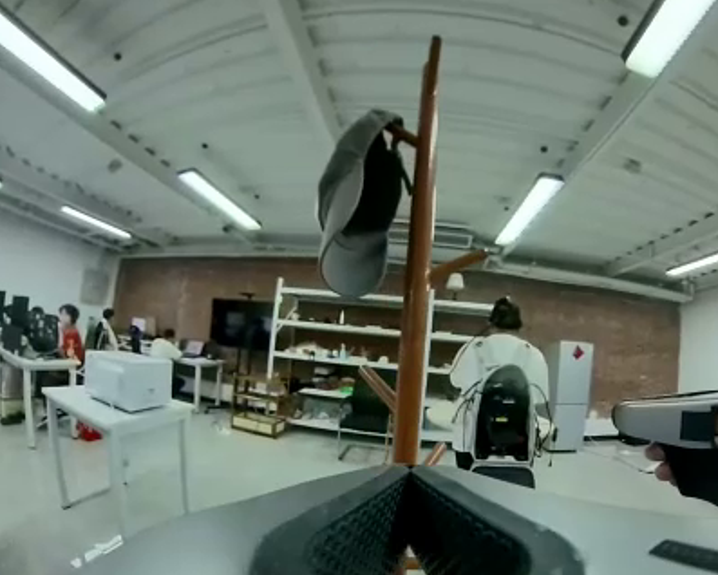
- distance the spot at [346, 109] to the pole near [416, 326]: 2.11m.
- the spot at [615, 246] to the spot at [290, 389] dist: 4.72m.
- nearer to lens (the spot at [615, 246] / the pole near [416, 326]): The pole near [416, 326].
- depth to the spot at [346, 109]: 1.91m.
